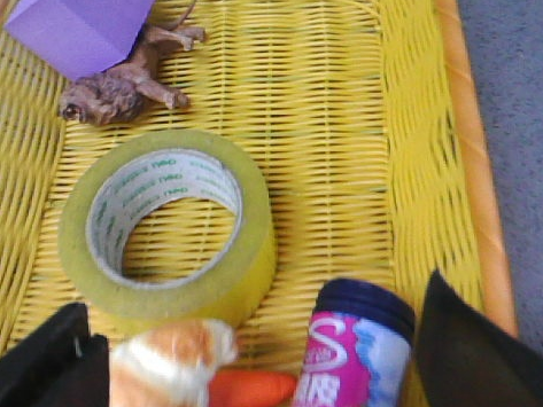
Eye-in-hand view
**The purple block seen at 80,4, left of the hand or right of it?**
Left.

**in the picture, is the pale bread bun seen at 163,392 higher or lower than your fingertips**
Lower.

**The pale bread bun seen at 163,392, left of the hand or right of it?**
Left.

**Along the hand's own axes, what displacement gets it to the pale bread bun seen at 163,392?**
Left by 3.5 cm, down by 7.8 cm and forward by 7.5 cm.

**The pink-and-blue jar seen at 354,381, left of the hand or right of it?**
Right.

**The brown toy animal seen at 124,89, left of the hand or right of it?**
Left.

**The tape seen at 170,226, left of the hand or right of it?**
Left.

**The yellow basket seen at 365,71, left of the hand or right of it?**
Right.

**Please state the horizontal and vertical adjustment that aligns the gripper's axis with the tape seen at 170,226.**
Left by 5.1 cm and down by 7.5 cm.

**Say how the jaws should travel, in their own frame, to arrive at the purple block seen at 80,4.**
Left by 10.3 cm, up by 5.3 cm and forward by 25.5 cm.

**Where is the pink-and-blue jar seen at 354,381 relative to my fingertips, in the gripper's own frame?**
Right by 4.2 cm, down by 9.2 cm and forward by 9.8 cm.

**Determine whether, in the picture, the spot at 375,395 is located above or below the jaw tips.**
Below.

